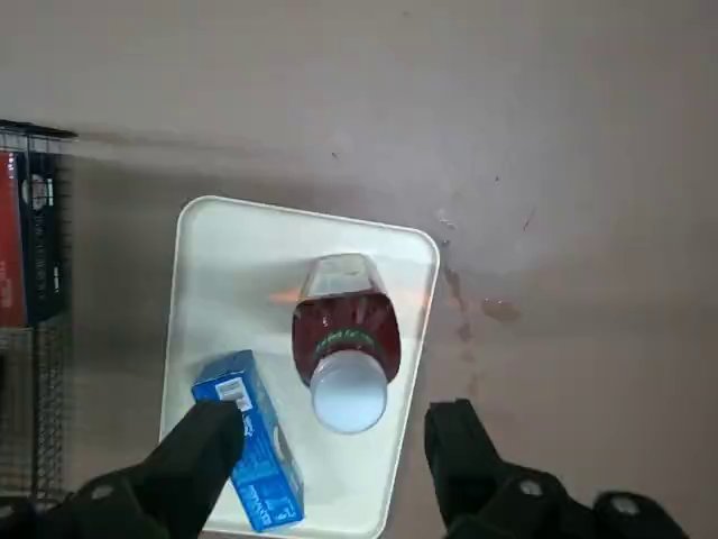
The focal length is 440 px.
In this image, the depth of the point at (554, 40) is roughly 42.1 centimeters.
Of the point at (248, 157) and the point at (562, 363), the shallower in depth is the point at (248, 157).
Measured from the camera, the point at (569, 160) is 44.5 centimeters away.
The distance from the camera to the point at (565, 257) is 46.6 centimeters.
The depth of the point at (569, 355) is 49.0 centimeters.
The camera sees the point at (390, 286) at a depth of 46.0 centimeters.
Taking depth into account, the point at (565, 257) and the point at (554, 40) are 21.8 centimeters apart.
